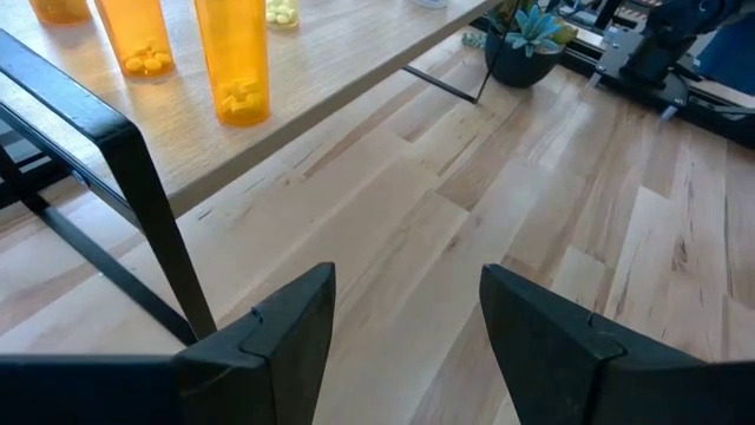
Must the end effector translate rightward to align with the potted plant @ x=523, y=57?
Answer:
Yes.
Gripper needs to go left or right to reach the orange bottle @ x=227, y=19? Reply in plain English.
Answer:
Left for the orange bottle @ x=227, y=19.
How far forward, along the gripper's axis, is the potted plant @ x=523, y=57 from the tips of the jaws (mm)? Reply in plain English.
Answer:
About 403 mm along the axis.
